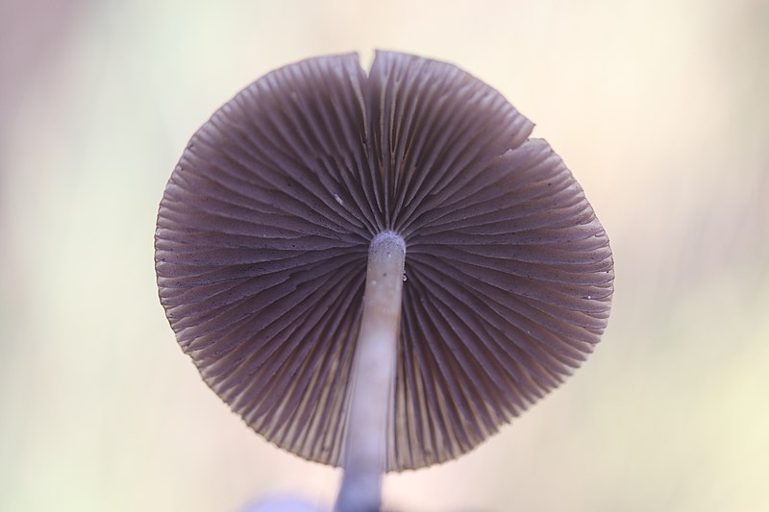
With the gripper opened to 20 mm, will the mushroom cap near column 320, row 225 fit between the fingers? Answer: No
